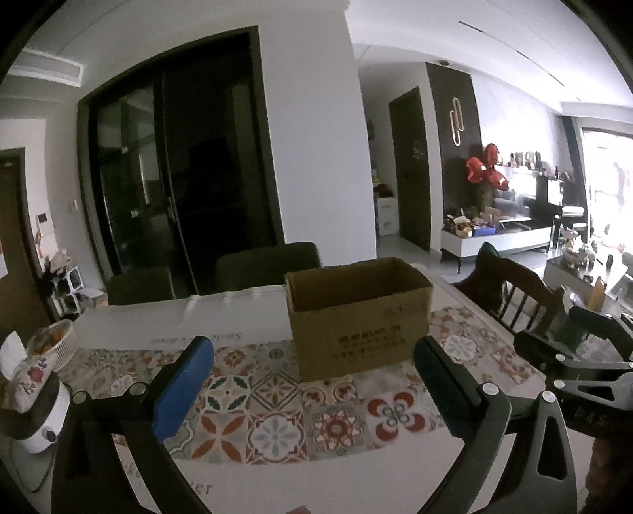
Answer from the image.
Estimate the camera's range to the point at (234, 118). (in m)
about 1.314 m
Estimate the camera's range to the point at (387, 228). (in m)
about 3.622 m
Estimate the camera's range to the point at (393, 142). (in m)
about 3.167 m
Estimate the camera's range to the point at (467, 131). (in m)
about 1.990 m
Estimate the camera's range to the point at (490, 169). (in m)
about 2.013 m
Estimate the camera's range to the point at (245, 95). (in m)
about 1.244 m
